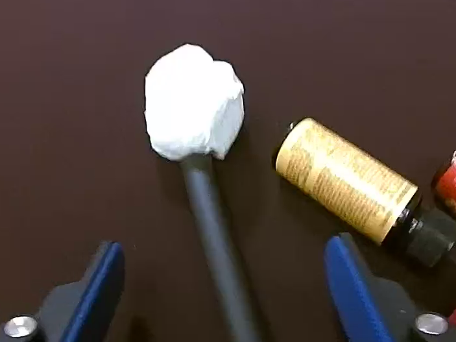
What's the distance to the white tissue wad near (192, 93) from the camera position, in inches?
About 5.7 in from the camera.
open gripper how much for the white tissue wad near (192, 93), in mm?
About 37 mm.
